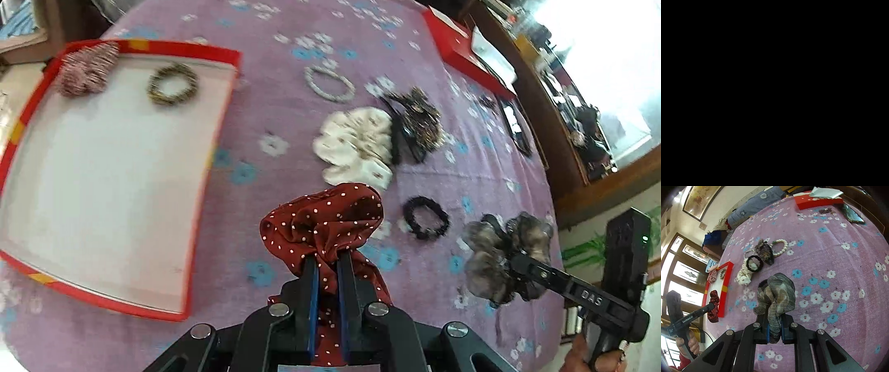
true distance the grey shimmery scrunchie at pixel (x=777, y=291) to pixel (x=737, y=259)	14.3 inches
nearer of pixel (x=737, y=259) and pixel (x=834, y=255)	Pixel (x=834, y=255)
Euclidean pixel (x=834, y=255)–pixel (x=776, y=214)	15.7 inches
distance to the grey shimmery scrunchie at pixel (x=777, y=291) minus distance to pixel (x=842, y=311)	-1.1 inches
